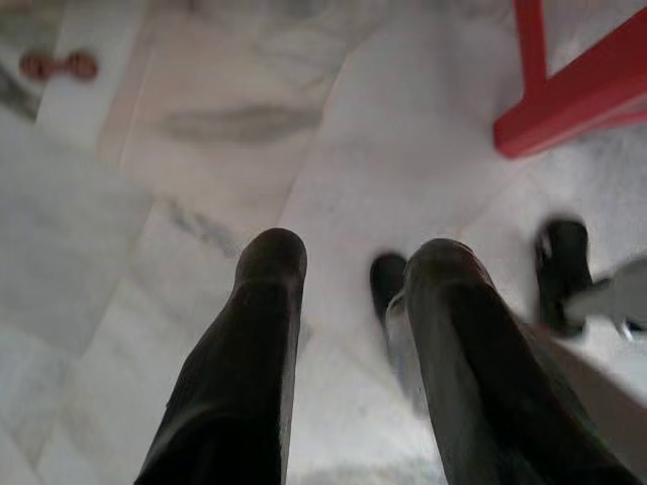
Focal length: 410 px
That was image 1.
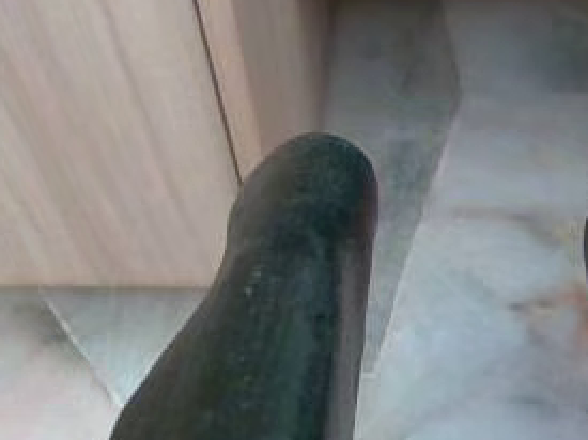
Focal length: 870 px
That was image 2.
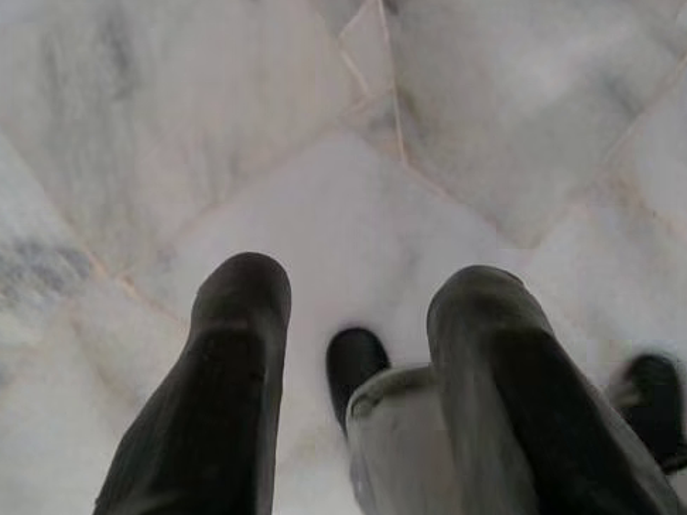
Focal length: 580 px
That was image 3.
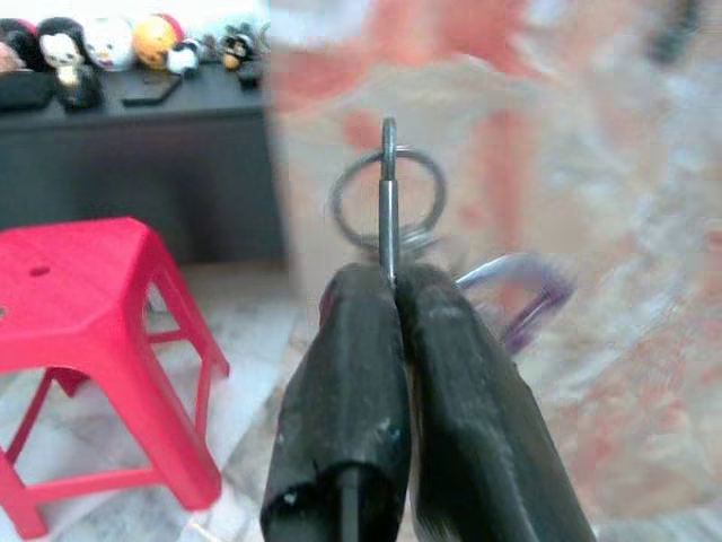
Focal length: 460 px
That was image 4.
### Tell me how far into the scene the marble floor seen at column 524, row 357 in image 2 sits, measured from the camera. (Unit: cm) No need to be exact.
65 cm

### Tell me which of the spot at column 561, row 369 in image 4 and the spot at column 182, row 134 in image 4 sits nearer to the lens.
The spot at column 561, row 369 in image 4

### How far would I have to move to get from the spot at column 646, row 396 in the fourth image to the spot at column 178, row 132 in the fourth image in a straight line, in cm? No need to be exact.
80 cm

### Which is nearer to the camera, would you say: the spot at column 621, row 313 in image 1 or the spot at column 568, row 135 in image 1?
The spot at column 621, row 313 in image 1

